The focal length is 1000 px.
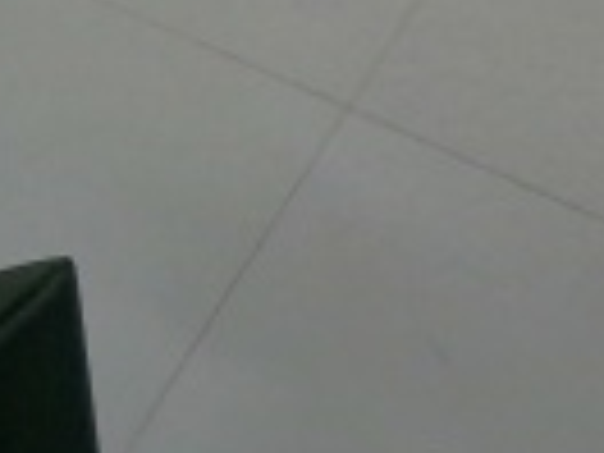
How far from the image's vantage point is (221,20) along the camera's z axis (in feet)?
0.764

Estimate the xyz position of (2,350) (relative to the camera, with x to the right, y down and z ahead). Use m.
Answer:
(-0.023, 0.010, 0.084)

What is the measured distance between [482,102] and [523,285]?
0.139 ft

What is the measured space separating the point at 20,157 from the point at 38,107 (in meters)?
0.013

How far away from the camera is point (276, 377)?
19.5 cm

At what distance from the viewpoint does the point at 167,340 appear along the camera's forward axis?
0.204 m

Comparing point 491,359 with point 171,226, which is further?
point 171,226

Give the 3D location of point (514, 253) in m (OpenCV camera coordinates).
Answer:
(0.042, 0.005, 0.193)

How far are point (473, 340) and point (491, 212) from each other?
0.027 m

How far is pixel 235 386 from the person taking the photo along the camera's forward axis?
0.645ft

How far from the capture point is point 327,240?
0.670 feet

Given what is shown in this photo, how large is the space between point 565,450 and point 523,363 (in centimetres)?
1.8

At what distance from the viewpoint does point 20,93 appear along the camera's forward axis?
0.237 meters

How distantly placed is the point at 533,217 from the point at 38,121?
0.112m

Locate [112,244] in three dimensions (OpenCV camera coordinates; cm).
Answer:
(-3.8, 0.4, 21.6)

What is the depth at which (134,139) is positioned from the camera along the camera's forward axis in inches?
8.87

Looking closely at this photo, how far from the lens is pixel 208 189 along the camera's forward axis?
0.708ft

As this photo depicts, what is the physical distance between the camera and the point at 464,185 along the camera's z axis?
0.662ft

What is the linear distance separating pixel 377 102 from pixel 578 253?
0.055m
